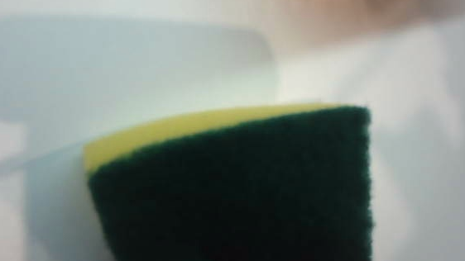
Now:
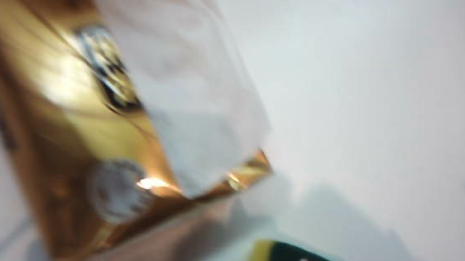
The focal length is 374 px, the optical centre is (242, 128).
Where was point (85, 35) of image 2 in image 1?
out of view
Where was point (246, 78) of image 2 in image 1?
out of view
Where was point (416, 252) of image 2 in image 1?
out of view
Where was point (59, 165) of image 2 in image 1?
out of view
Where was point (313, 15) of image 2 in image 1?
out of view
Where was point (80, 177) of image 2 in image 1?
out of view
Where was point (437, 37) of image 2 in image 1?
out of view
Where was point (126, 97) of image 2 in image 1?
out of view
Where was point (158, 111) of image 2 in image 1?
out of view
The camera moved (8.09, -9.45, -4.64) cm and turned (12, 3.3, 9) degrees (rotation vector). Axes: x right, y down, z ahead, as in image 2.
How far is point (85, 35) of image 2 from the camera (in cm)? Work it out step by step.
In image 1: out of view, so can't triangulate
Depth ≈ 15.4 cm
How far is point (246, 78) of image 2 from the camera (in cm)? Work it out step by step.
In image 1: out of view, so can't triangulate
Depth ≈ 20.4 cm
